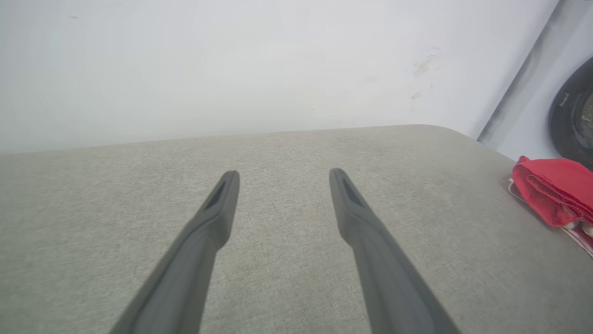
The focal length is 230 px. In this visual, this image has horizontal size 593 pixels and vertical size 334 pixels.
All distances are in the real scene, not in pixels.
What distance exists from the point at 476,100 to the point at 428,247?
0.93m

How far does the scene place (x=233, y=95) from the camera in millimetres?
537

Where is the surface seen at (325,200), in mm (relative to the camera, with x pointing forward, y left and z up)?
(270, -36, -50)

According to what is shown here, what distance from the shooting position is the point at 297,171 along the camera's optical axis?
12.26 inches

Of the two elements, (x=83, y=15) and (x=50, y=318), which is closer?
(x=50, y=318)

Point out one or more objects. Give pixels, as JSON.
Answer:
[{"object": "garment", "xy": [551, 188]}]

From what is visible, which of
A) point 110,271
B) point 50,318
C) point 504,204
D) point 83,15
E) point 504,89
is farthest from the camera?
point 504,89

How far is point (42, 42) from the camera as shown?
37.1cm

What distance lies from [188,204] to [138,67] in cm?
36.2

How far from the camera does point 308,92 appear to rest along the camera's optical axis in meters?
0.60

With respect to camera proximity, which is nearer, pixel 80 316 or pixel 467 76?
pixel 80 316

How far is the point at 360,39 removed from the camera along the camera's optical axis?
0.58 metres

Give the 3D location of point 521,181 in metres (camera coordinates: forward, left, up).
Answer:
(0.319, -0.333, -0.035)

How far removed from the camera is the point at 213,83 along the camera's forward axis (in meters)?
0.51

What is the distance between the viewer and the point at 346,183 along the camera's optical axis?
9.3 centimetres

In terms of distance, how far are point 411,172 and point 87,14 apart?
601 millimetres

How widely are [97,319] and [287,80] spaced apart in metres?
0.53

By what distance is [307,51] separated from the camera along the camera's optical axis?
0.55 metres
